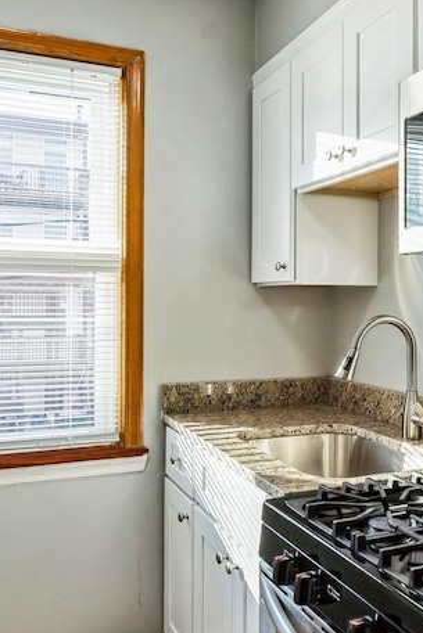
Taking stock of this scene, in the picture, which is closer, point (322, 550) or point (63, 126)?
point (322, 550)

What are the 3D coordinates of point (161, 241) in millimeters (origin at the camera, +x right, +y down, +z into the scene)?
(-184, -283, 2566)

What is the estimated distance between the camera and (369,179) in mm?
2028

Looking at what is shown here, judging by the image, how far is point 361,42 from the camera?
182cm

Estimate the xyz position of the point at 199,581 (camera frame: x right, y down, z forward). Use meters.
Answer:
(-0.03, 0.81, 2.09)

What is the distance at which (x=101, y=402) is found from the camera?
2.56m

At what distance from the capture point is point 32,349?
2.45 metres

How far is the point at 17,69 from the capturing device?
240 centimetres

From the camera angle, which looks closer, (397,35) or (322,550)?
(322,550)

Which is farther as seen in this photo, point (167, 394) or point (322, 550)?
point (167, 394)

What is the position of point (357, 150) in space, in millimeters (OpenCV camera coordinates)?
(405, -462, 1848)

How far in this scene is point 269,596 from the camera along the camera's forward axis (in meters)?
1.36

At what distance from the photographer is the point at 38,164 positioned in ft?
7.99

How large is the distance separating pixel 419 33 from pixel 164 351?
1.45 m

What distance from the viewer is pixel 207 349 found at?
2636 millimetres

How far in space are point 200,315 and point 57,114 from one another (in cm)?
90

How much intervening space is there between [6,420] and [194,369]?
70cm

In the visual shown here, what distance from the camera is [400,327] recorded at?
6.83 ft

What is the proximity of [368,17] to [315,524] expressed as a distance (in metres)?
1.32

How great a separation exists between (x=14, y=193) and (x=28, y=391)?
698mm

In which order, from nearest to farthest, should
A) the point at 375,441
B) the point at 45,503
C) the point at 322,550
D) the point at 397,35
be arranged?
the point at 322,550 < the point at 397,35 < the point at 375,441 < the point at 45,503

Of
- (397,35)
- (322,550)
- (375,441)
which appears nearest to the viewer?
(322,550)

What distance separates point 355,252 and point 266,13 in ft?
3.40
